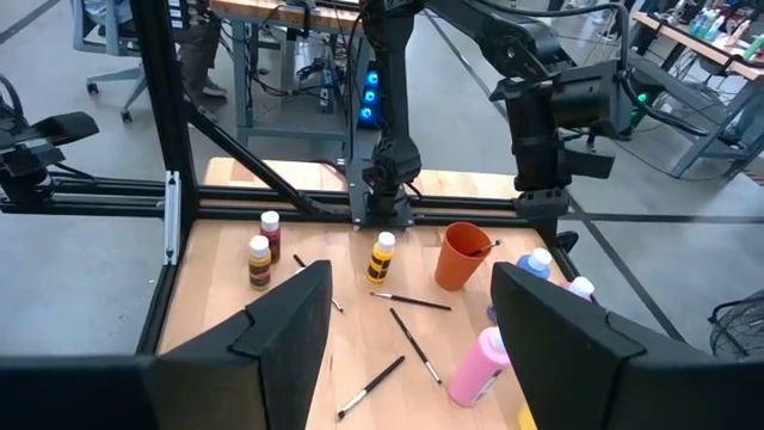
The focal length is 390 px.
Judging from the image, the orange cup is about 12.1 cm long.
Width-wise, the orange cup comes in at 6.8 cm.
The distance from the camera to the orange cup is 68.3 cm.
